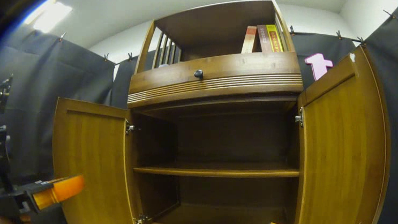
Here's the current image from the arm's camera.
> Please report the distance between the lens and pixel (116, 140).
I'd estimate 51.3 centimetres.
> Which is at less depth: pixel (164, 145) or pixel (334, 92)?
That's pixel (334, 92).
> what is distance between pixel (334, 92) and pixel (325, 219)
That's roughly 24.8 centimetres.
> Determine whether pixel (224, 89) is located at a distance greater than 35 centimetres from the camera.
yes
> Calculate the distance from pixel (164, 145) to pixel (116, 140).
They're about 28.3 centimetres apart.
